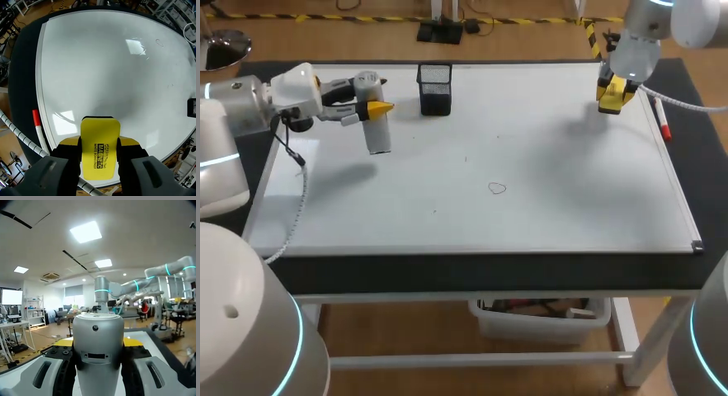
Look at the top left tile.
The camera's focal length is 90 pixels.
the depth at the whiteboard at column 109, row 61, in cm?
17.8
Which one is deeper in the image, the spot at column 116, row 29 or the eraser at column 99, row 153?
spot at column 116, row 29
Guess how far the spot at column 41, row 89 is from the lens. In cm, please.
16.2
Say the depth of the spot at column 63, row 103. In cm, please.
16.6
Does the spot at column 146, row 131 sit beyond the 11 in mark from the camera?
no
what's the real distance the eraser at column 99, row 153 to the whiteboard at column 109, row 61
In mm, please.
175
